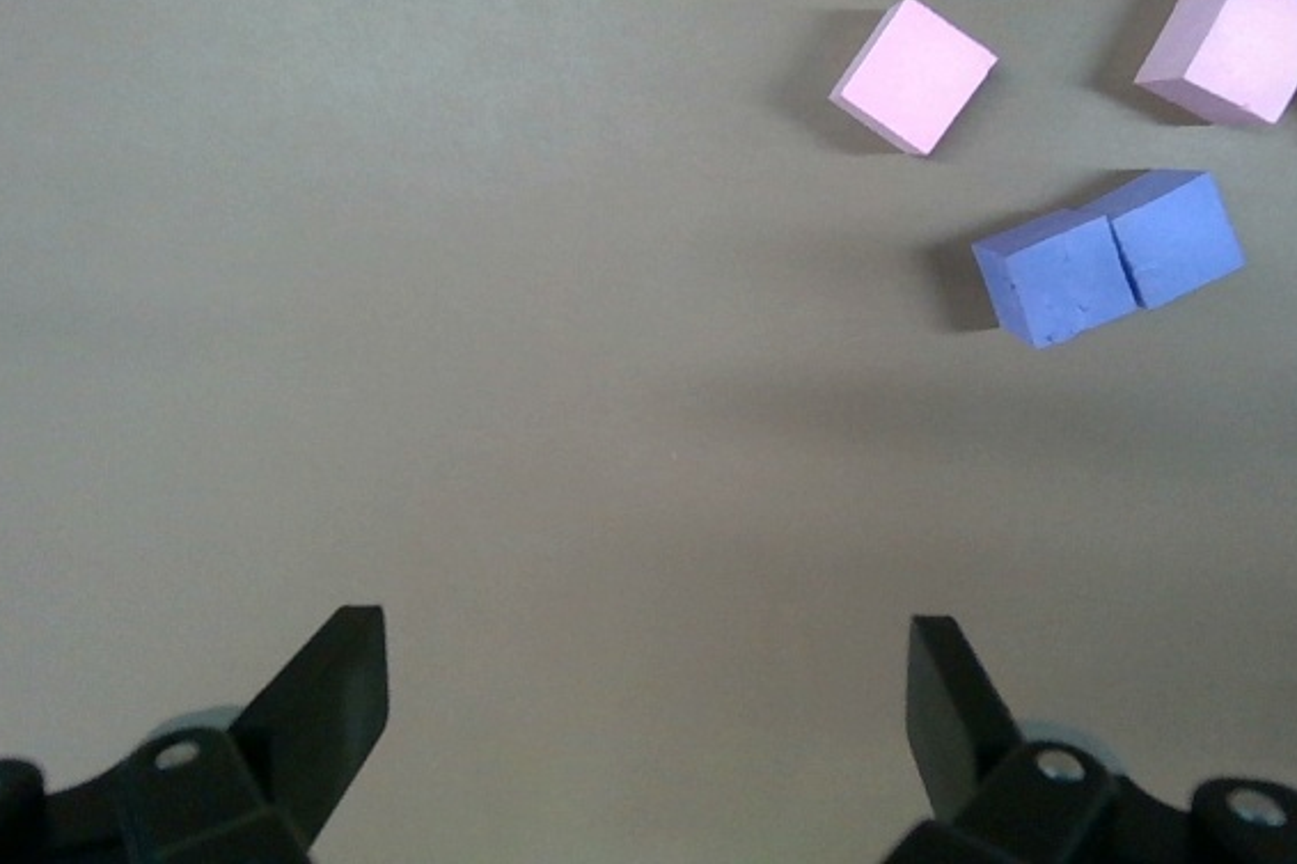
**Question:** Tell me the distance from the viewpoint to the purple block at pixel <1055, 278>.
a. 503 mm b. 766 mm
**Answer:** a. 503 mm

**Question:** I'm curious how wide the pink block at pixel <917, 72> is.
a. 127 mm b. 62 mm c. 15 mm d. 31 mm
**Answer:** b. 62 mm

